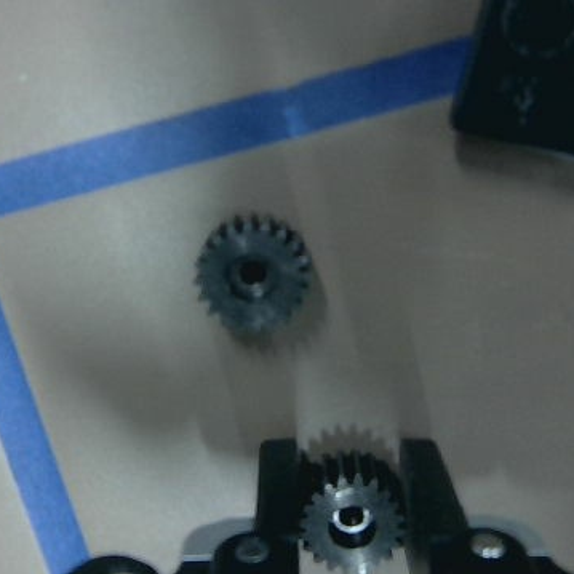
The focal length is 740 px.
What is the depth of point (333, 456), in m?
0.150
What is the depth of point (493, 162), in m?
0.142
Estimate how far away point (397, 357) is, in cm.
15.0
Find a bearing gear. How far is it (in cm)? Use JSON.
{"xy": [251, 264], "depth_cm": 14.0}
